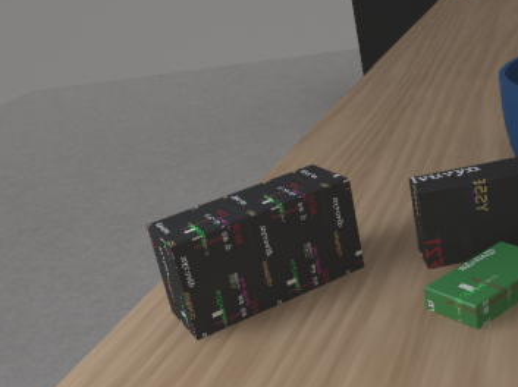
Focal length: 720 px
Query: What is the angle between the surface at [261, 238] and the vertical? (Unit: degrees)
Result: 0
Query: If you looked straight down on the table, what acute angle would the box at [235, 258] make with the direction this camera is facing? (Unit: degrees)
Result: 68
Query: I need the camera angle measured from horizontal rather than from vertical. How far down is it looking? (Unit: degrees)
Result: 20
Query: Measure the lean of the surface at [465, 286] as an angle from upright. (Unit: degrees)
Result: 90
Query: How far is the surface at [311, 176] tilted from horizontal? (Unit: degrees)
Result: 0
